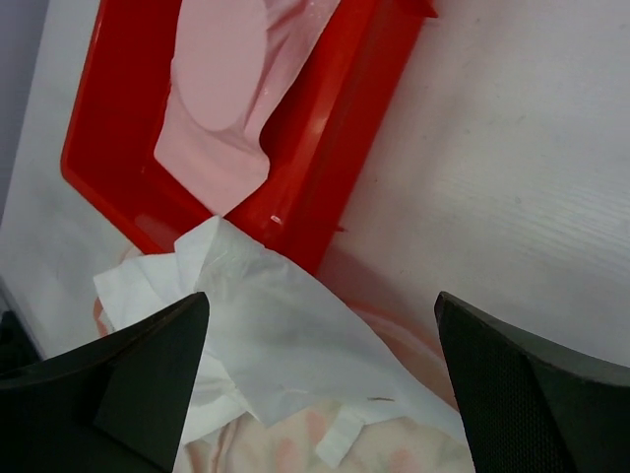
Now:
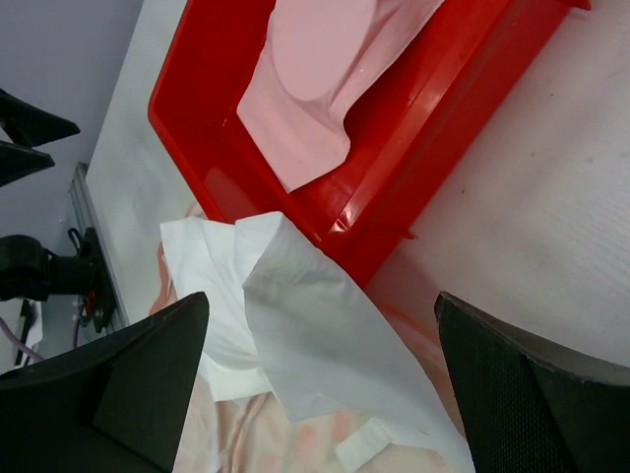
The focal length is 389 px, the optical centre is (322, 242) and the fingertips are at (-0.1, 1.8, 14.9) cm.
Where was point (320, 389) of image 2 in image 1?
[287, 381]
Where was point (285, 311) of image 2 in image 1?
[239, 306]
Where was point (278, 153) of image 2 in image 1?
[202, 185]
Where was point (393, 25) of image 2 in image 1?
[286, 50]
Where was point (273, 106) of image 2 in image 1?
[189, 143]
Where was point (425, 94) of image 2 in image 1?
[322, 103]
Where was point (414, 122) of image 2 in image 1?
[319, 122]
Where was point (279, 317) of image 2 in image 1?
[233, 312]
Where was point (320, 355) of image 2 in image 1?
[280, 339]
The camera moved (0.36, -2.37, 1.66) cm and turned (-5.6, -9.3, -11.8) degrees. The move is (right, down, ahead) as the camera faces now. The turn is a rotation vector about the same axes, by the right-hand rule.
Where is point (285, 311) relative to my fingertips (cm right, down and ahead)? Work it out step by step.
Same point in image 1: (239, 306)
Lens distortion: small
Without the rotation = (239, 306) rotated by (5.6, 9.3, 11.8) degrees = (296, 255)
Disparity in y = 255 - 311 = -56 px
Pixels from centre = 255 - 242 = 13 px
Depth = (focal length * move down - pixels from centre * move ahead) / disparity = (389 * (-2.37) - 13 * 1.66) / (-56) = (-921.93 - 21.58) / (-56) = -943.51 / (-56) = 16.8 cm
Right of the camera = (x - centre x) * depth / focal length = (285 - 322) * 16.8 / 389 = -1.6 cm
Down from the camera = (y - centre y) * depth / focal length = (311 - 242) * 16.8 / 389 = 3.0 cm
From the fingertips = (right, down, depth) - fingertips = (-1.6, 3.0, 16.8) - (-0.1, 1.8, 14.9) = (-1.5, 1.2, 1.9) cm
Between the fingers? no
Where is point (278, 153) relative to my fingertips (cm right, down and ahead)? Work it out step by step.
Same point in image 1: (202, 185)
Lens distortion: small
Without the rotation = (202, 185) rotated by (5.6, 9.3, 11.8) degrees = (284, 131)
Disparity in y = 131 - 153 = -22 px
Pixels from centre = 131 - 242 = -111 px
Depth = (focal length * move down - pixels from centre * move ahead) / disparity = (389 * (-2.37) - (-111) * 1.66) / (-22) = (-921.93 - (-184.26)) / (-22) = -737.67 / (-22) = 33.5 cm
Right of the camera = (x - centre x) * depth / focal length = (278 - 322) * 33.5 / 389 = -3.8 cm
Down from the camera = (y - centre y) * depth / focal length = (153 - 242) * 33.5 / 389 = -7.7 cm
From the fingertips = (right, down, depth) - fingertips = (-3.8, -7.7, 33.5) - (-0.1, 1.8, 14.9) = (-3.7, -9.5, 18.6) cm
Between the fingers? no
